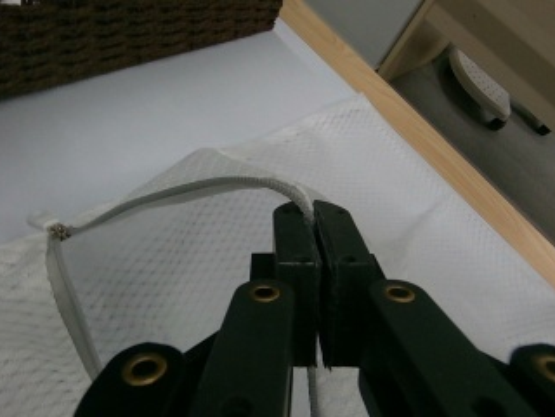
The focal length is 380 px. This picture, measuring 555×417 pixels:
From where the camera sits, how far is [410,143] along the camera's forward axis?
1.291 feet

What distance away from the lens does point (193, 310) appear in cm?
21.6

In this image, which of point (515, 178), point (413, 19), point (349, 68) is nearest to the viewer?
point (349, 68)

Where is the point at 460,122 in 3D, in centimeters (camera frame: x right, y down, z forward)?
(77.6, -36.5, 159.8)

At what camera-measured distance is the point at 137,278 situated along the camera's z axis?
21.4 centimetres

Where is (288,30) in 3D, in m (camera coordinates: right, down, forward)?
(0.012, -0.189, 0.400)

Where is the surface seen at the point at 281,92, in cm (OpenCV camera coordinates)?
(0.4, -10.5, 34.3)

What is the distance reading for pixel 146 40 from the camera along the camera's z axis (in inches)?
11.17

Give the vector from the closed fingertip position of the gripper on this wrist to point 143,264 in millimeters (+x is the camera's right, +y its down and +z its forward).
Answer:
(-86, 26, 106)

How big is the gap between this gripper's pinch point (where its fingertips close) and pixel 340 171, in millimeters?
211

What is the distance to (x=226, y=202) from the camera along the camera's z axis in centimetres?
26.0

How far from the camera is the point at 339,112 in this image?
35.4 cm

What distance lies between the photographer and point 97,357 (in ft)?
0.619

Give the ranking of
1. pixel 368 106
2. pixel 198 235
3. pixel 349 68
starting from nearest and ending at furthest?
pixel 198 235 < pixel 368 106 < pixel 349 68

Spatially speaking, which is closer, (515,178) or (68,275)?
(68,275)

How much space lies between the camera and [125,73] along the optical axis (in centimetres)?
29.1

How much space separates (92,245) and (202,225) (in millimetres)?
65

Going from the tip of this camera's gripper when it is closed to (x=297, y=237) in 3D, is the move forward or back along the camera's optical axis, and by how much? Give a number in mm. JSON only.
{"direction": "back", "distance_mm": 22}

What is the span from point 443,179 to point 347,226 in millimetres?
302

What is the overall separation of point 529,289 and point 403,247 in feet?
0.416

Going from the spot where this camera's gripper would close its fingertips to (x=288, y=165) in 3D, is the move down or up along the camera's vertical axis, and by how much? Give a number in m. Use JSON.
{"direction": "up", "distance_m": 0.040}

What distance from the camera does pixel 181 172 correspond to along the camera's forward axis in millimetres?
255

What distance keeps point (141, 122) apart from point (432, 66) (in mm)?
1805

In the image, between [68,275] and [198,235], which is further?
[198,235]

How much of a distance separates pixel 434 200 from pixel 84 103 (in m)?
0.294

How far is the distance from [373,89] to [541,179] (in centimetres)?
153.3

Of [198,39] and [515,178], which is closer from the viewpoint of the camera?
[198,39]
